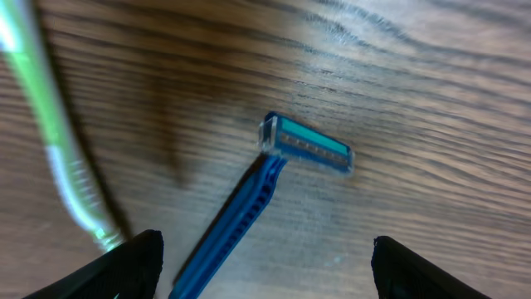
| the blue razor @ x=290, y=141 sideways distance from gripper | 8mm to the right |
| the green-and-white toothbrush @ x=22, y=45 vertical alignment error from the gripper's centerline, hand camera | 65mm up |
| lateral correction for the green-and-white toothbrush @ x=22, y=45 | Left |
| the green-and-white toothbrush @ x=22, y=45 approach depth from the jaw tips | 21mm |
| Image vertical correction to aim the fingers at the blue razor @ x=290, y=141 | Up |
